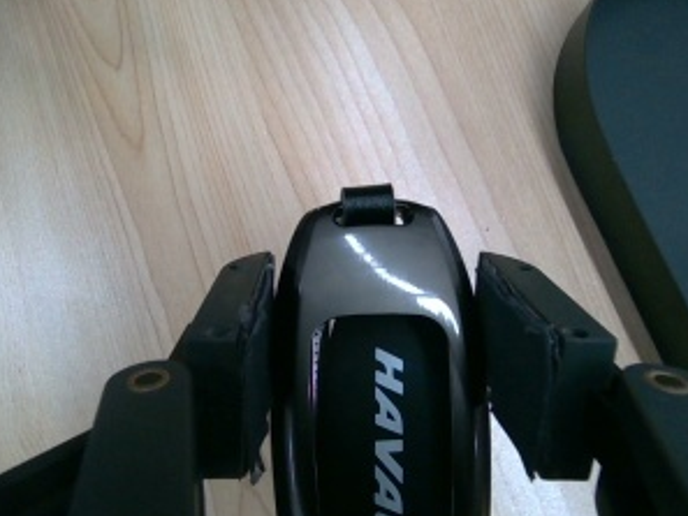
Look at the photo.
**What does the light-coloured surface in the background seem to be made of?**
It seems to be made of wood or a wood-effect laminate.

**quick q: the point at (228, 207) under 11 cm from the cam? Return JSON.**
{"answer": false}

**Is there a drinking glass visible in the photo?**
No, there is no drinking glass visible in the photo.

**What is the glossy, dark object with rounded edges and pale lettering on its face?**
It appears to be a key fob in a glossy dark case.

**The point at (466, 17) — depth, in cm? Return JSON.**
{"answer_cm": 22.2}

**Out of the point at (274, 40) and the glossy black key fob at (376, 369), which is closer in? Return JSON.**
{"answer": "glossy black key fob at (376, 369)"}

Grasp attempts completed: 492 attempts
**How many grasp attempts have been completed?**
492 attempts

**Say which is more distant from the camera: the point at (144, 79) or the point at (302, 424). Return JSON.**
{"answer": "point at (144, 79)"}

